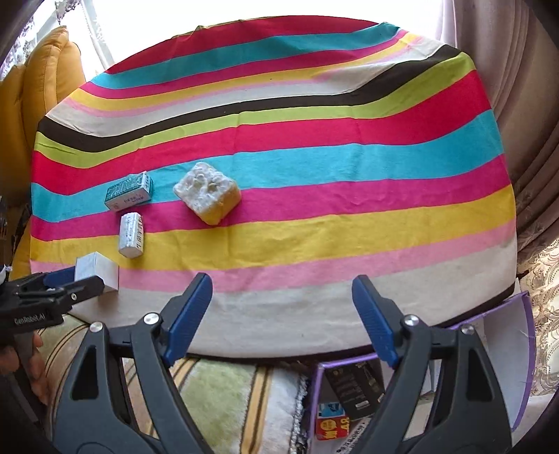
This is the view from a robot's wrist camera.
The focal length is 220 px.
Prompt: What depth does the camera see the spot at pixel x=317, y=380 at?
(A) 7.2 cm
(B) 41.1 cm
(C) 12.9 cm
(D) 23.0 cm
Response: (C)

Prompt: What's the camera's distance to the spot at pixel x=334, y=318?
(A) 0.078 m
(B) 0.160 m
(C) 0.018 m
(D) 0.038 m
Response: (B)

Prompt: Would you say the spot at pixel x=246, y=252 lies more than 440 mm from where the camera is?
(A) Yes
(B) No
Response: (B)

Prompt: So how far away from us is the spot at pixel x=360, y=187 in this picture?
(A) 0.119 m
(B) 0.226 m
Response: (B)

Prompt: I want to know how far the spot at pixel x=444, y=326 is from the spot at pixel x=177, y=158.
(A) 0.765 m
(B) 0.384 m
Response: (B)

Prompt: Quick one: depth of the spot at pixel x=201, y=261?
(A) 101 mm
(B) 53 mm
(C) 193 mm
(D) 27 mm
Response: (C)

